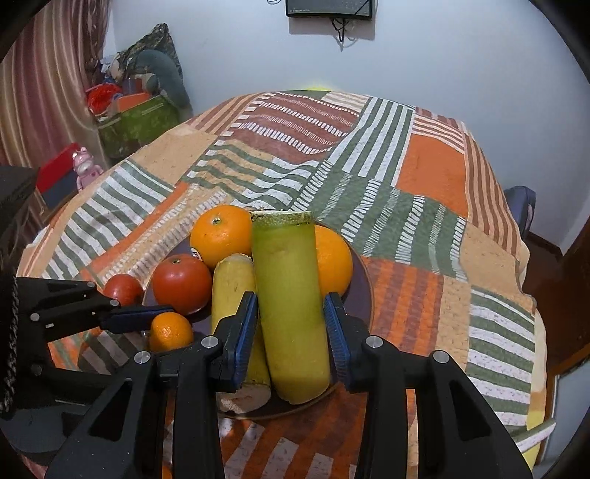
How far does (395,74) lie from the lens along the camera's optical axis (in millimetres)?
753

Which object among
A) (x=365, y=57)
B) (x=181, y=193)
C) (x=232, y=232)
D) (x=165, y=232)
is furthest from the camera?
(x=365, y=57)

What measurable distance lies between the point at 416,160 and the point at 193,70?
1427 millimetres

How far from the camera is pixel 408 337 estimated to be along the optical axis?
0.484 feet

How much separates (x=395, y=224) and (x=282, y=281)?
0.624ft

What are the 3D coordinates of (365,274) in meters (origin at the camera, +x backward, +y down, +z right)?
(-0.174, 0.024, 0.061)

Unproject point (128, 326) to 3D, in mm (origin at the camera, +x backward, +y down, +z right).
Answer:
(-118, 55, -107)

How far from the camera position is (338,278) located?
147 millimetres

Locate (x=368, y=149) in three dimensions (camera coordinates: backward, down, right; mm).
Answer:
(-320, -149, 127)

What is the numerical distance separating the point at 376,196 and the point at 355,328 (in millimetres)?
220

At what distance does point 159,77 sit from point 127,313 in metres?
1.519

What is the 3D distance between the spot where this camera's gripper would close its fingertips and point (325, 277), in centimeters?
3.1

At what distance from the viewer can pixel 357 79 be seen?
84.9 cm

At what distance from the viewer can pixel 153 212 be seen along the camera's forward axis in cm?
28.1

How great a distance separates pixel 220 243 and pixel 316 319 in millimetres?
102

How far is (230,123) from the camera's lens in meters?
0.361

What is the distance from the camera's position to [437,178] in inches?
10.82

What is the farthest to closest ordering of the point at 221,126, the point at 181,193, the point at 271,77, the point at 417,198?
the point at 271,77
the point at 221,126
the point at 181,193
the point at 417,198

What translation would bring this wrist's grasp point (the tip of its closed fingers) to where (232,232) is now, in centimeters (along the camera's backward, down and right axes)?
(-5.0, -4.6, -4.6)

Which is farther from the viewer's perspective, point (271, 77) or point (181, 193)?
point (271, 77)

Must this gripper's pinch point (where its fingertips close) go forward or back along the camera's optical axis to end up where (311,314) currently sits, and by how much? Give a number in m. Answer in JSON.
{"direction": "back", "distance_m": 0.020}

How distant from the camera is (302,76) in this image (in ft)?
3.036

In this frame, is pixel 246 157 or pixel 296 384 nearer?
pixel 296 384

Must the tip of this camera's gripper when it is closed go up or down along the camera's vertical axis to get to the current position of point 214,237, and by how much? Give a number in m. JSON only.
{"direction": "up", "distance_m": 0.042}

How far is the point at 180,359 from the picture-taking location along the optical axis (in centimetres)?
6.7

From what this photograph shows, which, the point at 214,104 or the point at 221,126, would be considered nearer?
the point at 221,126

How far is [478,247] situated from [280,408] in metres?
0.296
